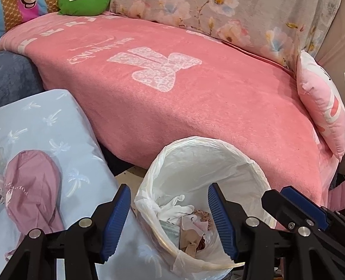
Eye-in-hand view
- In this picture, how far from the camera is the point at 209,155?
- Around 38.0 centimeters
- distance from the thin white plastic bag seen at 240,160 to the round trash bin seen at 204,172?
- Around 9.3 centimeters
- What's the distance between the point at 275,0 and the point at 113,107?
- Around 83.9 centimeters
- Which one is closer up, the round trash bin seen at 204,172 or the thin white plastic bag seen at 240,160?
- The thin white plastic bag
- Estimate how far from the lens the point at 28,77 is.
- Around 54.3 centimeters
